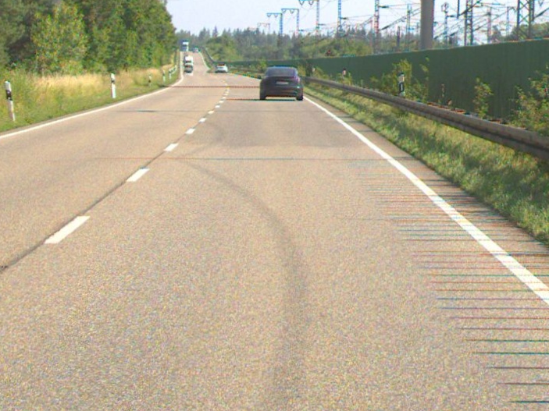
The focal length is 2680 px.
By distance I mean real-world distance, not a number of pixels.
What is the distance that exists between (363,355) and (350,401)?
1992 mm

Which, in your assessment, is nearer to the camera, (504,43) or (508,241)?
(508,241)

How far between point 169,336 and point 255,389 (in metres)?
2.50

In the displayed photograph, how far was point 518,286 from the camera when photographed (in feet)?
60.9

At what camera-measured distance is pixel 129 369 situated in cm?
1352

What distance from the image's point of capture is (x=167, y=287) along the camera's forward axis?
18345 millimetres

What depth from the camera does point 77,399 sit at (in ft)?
40.5

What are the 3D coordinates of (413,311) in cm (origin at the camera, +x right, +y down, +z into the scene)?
(87, 66, 1679)

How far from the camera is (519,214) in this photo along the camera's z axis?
2729 cm

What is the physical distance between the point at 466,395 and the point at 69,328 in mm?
3579

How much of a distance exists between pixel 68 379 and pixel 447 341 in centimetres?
271

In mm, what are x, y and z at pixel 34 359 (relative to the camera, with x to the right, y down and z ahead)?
(-1236, 788, 13878)

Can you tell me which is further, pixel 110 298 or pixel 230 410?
pixel 110 298

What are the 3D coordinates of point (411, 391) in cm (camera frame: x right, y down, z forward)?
(65, 87, 1275)

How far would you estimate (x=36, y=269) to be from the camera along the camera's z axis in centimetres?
1965

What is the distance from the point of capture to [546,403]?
1227 cm

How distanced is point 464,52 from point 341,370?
44.9 meters

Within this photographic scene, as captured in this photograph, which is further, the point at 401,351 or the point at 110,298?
the point at 110,298

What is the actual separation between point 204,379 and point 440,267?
7332 mm

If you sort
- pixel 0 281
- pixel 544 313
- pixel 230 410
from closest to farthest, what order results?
pixel 230 410
pixel 544 313
pixel 0 281

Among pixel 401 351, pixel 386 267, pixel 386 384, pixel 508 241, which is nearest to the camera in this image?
pixel 386 384

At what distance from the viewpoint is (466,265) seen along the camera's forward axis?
67.4 ft

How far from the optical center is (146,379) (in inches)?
514
